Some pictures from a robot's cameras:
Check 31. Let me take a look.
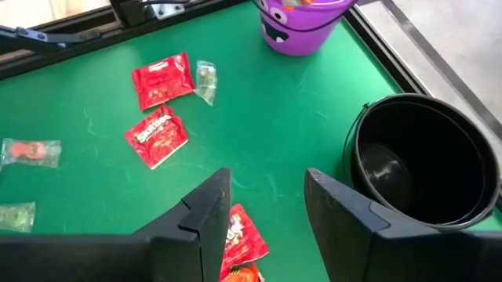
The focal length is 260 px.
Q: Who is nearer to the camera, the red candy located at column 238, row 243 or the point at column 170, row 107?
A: Checking the red candy located at column 238, row 243 against the point at column 170, row 107, the one with less depth is the red candy located at column 238, row 243.
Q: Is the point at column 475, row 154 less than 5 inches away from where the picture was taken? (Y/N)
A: N
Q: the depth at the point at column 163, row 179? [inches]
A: From the viewpoint of this photo, the point at column 163, row 179 is 14.1 inches away.
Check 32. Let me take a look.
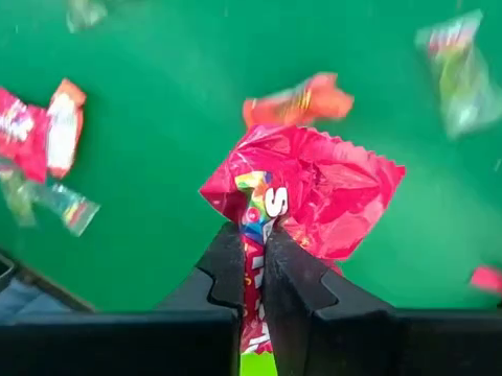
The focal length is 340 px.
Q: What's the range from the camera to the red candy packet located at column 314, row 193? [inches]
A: The image puts the red candy packet located at column 314, row 193 at a depth of 4.7 inches.
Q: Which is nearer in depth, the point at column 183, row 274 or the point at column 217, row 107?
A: Weighing the point at column 183, row 274 against the point at column 217, row 107 for camera distance, the nearer is the point at column 217, row 107.
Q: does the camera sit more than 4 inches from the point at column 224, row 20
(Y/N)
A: Y
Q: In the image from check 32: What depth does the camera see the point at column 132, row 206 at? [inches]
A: The camera sees the point at column 132, row 206 at a depth of 12.6 inches.
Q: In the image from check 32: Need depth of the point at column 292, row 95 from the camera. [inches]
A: From where the picture was taken, the point at column 292, row 95 is about 10.3 inches away.
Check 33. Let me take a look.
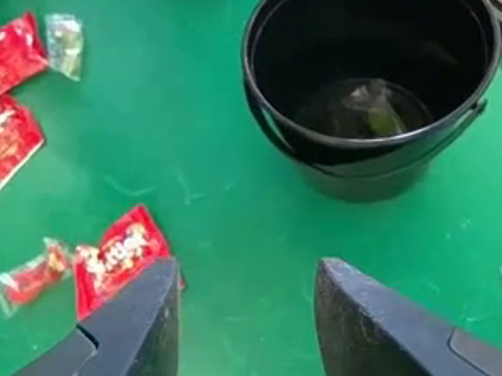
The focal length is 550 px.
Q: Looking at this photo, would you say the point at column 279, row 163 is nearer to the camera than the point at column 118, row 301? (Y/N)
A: N
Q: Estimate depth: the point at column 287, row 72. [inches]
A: From where the picture was taken, the point at column 287, row 72 is about 15.9 inches away.
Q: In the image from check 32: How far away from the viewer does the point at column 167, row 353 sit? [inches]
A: The camera sees the point at column 167, row 353 at a depth of 1.4 inches.
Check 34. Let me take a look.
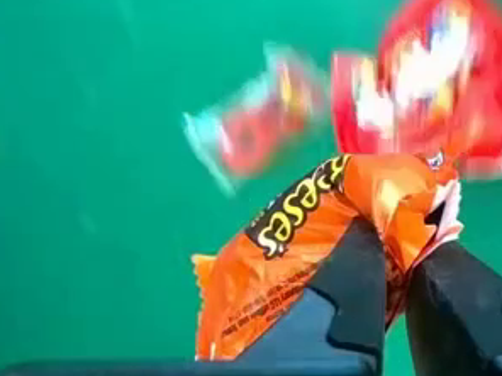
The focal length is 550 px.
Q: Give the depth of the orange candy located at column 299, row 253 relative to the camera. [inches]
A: The estimated depth of the orange candy located at column 299, row 253 from the camera is 4.4 inches.
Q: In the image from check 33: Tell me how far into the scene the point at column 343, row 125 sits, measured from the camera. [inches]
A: From the lens, the point at column 343, row 125 is about 16.4 inches away.
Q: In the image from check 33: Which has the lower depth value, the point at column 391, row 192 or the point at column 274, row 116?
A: Checking the point at column 391, row 192 against the point at column 274, row 116, the one with less depth is the point at column 274, row 116.
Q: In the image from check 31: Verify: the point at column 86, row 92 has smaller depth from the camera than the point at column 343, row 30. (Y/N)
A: Y
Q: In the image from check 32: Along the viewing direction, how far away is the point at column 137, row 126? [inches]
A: The point at column 137, row 126 is at a depth of 11.6 inches.
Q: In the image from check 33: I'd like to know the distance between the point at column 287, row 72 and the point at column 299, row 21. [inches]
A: The point at column 287, row 72 and the point at column 299, row 21 sit about 1.5 inches from each other.
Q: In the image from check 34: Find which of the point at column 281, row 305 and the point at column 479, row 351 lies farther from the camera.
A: As for the point at column 281, row 305 and the point at column 479, row 351, the farther away is the point at column 281, row 305.
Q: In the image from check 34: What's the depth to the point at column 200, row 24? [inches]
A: The camera depth at the point at column 200, row 24 is 10.3 inches.
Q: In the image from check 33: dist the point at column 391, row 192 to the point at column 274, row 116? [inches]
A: Measured point to point, the point at column 391, row 192 and the point at column 274, row 116 are 4.8 inches apart.
